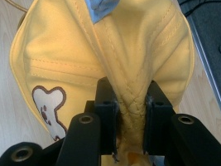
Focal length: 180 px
**From the camera, how far is the hat at (106, 62)? Tell me briefly.**
Approximately 85 mm.

**Estimate the distance between the camera and the surface at (130, 139). Tell me briefly.**
93 mm from the camera.

**Which is the more faraway one, the surface at (202, 27) or the surface at (149, 132)? Tell me briefly.**
The more distant is the surface at (202, 27).

**Is the surface at (202, 55) at less than 1800 mm from the camera? (yes/no)**
Yes.

**which one closer to camera, the surface at (48, 19) or the surface at (190, 124)? Tell me briefly.**
The surface at (190, 124) sits closer.

